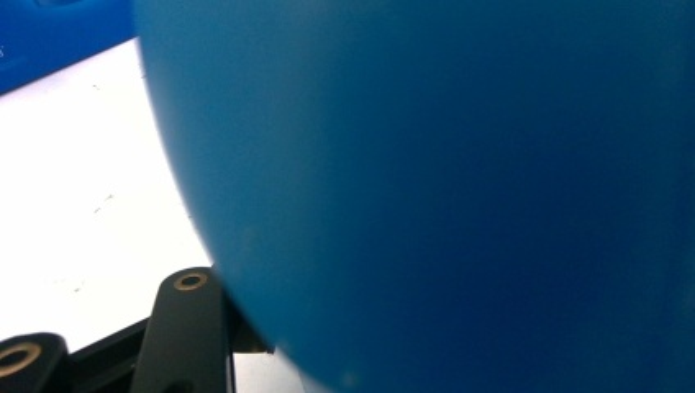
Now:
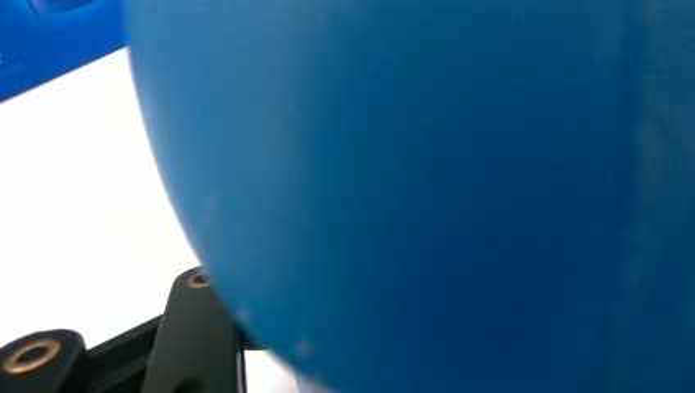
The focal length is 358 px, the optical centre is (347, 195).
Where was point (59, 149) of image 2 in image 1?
[60, 145]
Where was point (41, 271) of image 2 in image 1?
[39, 268]
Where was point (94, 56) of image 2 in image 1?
[96, 51]
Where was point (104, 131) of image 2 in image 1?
[105, 127]
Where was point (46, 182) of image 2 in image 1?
[46, 178]
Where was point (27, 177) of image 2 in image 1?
[26, 173]
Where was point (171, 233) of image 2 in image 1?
[171, 232]
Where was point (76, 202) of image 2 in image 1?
[75, 199]
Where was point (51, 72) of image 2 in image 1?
[53, 67]
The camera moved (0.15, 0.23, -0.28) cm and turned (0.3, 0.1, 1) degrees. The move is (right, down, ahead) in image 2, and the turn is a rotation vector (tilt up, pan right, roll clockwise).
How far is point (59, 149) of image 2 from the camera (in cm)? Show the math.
Match in image 1: (60, 145)
Lens distortion: small
Corrected for the turn = (60, 145) rotated by (-0.3, -0.1, -1) degrees = (58, 152)
Shift in y = 152 - 149 = 3 px, too small to triangulate
Depth by eye: about 25.7 cm
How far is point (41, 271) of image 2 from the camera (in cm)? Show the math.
Match in image 1: (39, 268)
Lens distortion: small
Corrected for the turn = (39, 268) rotated by (-0.3, -0.1, -1) degrees = (39, 275)
Shift in y = 275 - 271 = 4 px, too small to triangulate
Depth by eye: about 19.0 cm
